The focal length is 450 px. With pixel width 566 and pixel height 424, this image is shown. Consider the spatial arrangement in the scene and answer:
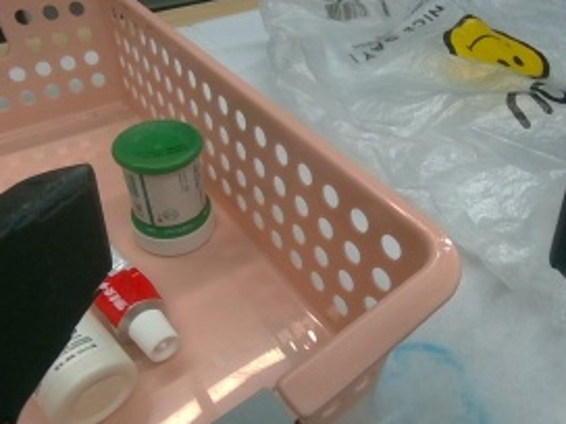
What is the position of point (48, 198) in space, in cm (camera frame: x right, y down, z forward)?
(-3.6, -0.2, 7.2)

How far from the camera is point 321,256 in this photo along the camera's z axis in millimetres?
179

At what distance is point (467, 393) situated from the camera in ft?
0.583

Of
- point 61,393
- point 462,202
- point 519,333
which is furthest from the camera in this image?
point 462,202

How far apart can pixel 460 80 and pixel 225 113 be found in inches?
9.06

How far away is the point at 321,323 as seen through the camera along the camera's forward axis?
198mm

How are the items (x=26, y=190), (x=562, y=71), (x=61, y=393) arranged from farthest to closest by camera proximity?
(x=562, y=71), (x=61, y=393), (x=26, y=190)

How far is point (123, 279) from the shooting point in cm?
19.3

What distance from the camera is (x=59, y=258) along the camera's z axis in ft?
0.238

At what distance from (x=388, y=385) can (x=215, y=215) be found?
122 mm

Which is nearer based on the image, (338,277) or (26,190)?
(26,190)

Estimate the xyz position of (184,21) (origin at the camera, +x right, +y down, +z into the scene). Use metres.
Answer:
(-0.099, -0.192, 0.458)

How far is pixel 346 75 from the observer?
0.360 m

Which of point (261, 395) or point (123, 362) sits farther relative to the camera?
point (123, 362)

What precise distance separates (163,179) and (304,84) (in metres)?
0.193

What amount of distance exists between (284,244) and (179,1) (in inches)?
68.71

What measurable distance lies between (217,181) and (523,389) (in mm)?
171

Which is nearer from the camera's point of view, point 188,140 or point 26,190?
point 26,190

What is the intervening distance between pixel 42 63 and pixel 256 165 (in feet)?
0.606

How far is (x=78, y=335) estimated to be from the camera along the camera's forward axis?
6.33 inches

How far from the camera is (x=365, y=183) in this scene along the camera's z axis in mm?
144

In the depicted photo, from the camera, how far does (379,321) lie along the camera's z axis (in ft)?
0.350

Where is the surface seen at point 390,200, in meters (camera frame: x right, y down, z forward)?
(0.033, -0.004, 0.138)
